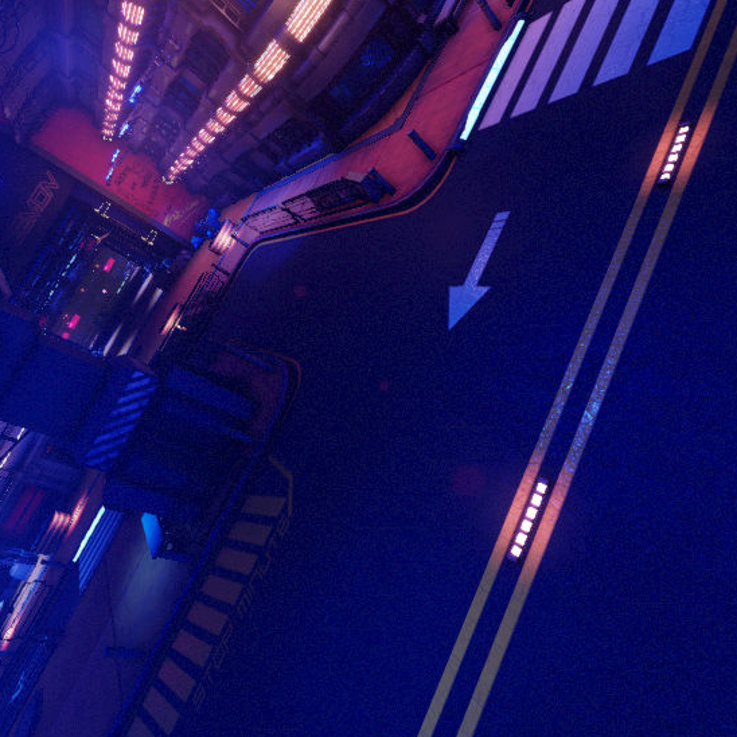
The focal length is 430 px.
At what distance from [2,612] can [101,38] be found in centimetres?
3115

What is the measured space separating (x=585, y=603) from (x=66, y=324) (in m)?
87.6

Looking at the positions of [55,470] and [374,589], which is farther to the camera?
[55,470]

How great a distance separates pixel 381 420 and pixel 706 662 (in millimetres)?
5948

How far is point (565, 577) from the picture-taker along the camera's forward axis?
562cm

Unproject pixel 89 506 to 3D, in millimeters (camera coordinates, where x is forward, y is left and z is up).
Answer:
(22577, 14832, -7257)

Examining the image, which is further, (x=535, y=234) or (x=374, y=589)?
(x=535, y=234)

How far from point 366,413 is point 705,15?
984 cm

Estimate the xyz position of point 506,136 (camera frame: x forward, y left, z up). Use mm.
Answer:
(10528, -3400, 5770)

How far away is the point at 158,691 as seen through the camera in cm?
1089

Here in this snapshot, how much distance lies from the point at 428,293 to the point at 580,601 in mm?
6572

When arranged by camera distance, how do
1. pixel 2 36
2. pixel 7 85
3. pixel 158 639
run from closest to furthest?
pixel 158 639 < pixel 2 36 < pixel 7 85

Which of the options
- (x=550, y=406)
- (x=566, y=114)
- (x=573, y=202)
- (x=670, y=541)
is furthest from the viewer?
(x=566, y=114)

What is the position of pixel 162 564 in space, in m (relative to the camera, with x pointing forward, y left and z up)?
(13.39, 6.42, -6.02)

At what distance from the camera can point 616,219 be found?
7.28 meters

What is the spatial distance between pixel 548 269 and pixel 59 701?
19.7 m

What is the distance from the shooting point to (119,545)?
55.2 ft

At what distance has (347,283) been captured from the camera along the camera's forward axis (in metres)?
13.1

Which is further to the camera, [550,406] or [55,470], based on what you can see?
[55,470]

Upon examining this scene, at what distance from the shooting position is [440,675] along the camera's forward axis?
20.4 ft

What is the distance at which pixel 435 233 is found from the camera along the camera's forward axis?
35.8 feet

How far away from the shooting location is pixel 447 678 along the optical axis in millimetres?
6124

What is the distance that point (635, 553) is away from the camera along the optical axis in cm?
522
